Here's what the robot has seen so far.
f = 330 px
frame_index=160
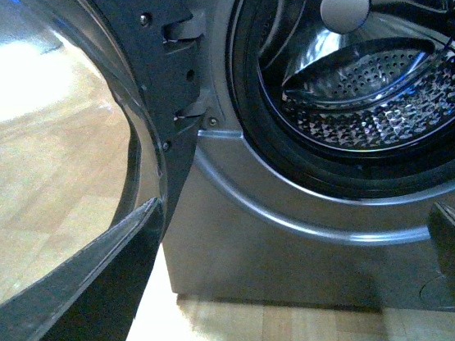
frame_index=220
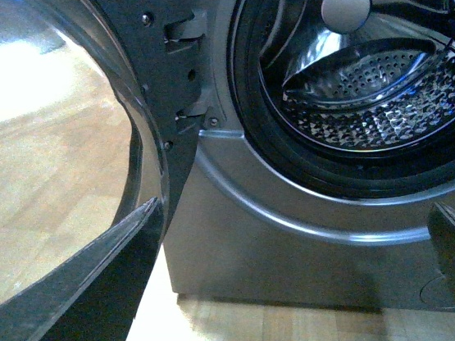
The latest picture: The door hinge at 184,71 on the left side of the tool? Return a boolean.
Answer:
true
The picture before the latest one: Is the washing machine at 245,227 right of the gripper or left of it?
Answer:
Aligning the TCP with the washing machine at 245,227 requires a shift to the left.
